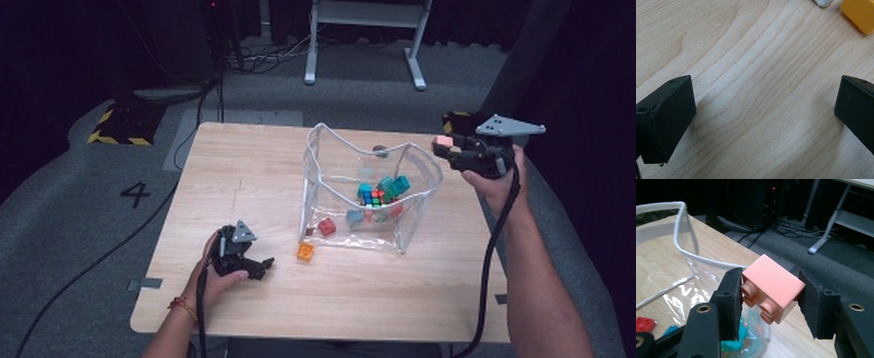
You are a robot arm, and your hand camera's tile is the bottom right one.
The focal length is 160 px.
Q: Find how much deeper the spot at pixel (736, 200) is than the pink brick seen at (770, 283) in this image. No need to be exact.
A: 1470 mm
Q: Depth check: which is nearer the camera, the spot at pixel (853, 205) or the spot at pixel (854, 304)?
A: The spot at pixel (854, 304)
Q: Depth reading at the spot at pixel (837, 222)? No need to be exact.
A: 1684 mm
